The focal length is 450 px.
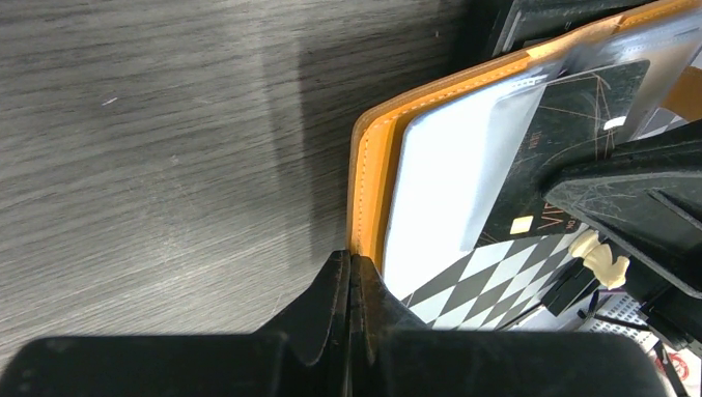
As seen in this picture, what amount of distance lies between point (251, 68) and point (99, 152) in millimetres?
40

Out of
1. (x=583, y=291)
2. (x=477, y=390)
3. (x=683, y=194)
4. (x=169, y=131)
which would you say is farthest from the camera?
(x=583, y=291)

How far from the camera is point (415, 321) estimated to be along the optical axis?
8.6 cm

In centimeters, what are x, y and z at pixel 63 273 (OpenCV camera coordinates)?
(-7.8, 2.0, 12.1)

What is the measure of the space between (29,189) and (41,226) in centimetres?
1.2

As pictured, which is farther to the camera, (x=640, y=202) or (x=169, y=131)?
(x=640, y=202)

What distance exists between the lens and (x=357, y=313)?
3.55 inches

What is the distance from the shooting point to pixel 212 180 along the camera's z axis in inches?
5.01

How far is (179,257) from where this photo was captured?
14.1 cm

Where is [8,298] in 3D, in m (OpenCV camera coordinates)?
(-0.089, 0.026, 0.116)

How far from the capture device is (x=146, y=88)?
0.099 metres

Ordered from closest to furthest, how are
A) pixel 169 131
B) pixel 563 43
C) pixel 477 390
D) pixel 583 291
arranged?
1. pixel 477 390
2. pixel 169 131
3. pixel 563 43
4. pixel 583 291

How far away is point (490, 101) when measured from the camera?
12.5cm

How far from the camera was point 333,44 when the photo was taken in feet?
0.388

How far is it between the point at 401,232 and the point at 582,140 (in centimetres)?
7.8

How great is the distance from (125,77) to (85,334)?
90mm

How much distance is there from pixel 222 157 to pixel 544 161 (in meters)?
0.114

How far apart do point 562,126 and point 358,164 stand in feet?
0.268

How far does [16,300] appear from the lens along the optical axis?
118 millimetres

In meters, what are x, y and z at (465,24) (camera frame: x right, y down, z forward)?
(0.035, -0.053, 0.137)

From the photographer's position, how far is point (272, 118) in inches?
4.89

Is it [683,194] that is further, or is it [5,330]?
[683,194]

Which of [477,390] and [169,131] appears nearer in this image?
[477,390]
